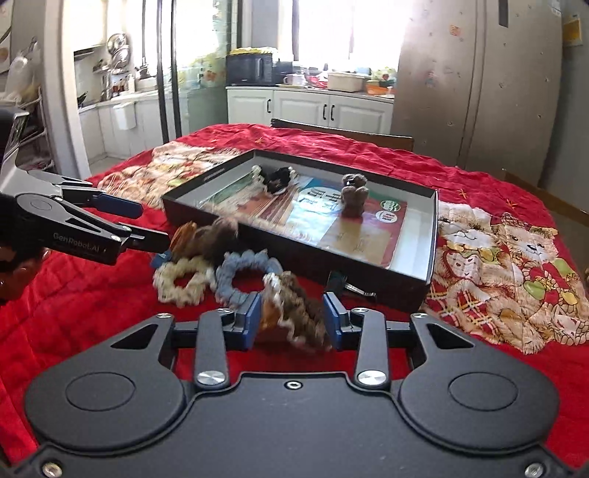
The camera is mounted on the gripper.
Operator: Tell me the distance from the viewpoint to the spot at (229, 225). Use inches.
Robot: 9.8 inches
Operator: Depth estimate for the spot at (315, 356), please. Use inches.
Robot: 7.5 inches
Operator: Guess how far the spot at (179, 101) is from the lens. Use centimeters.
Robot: 180.2 centimeters
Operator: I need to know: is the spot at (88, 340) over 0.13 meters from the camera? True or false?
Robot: true
